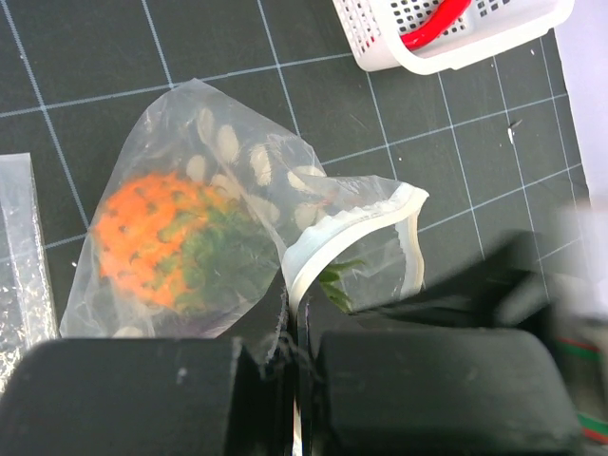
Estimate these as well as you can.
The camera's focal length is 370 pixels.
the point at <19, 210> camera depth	29.2 cm.
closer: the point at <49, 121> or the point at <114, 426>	The point at <114, 426>.
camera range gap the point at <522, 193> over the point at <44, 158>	22.0 cm.
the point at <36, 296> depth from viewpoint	29.6 cm.
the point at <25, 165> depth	29.3 cm.
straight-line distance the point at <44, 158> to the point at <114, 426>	34.2 cm.
